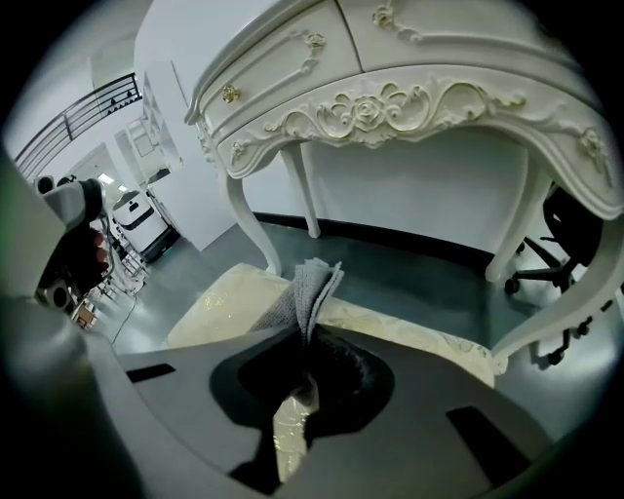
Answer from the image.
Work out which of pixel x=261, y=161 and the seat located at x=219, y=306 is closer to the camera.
seat located at x=219, y=306

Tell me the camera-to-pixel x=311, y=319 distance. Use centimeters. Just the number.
9.4

